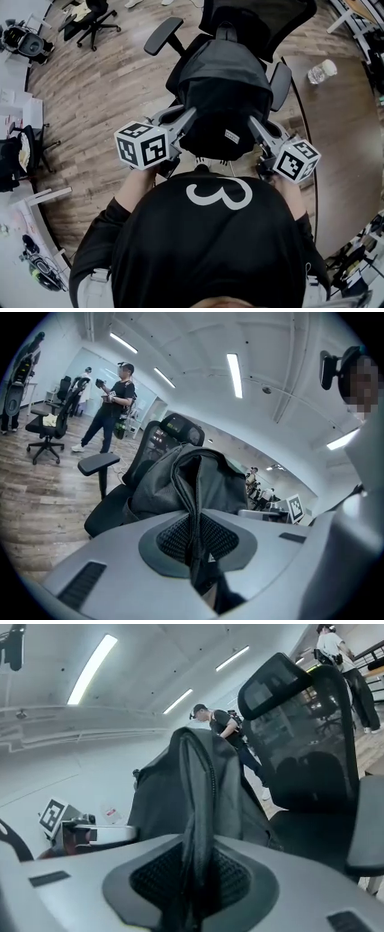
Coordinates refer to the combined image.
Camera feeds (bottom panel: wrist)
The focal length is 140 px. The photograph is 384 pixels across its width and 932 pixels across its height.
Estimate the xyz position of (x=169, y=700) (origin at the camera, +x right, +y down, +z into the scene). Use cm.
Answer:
(-81.8, -274.8, 437.4)

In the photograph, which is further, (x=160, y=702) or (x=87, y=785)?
(x=160, y=702)

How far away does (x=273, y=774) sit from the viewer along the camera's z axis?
0.633m

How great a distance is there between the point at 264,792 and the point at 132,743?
12.941 ft

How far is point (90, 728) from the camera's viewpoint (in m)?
2.608

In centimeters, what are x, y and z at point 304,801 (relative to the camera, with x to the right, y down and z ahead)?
(54.4, 11.9, 54.2)

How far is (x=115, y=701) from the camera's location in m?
3.324

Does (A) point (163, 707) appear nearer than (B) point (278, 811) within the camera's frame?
No

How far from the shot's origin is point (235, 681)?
13.310ft

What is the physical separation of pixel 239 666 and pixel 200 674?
144.0cm

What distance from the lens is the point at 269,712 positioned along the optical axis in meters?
0.528

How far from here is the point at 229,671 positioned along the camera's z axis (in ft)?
12.817

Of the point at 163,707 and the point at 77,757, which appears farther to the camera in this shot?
the point at 163,707

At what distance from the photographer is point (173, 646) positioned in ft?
8.451

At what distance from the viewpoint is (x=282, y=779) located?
597 millimetres

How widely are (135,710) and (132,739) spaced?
3.025ft

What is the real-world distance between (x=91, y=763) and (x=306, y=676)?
3.621 metres
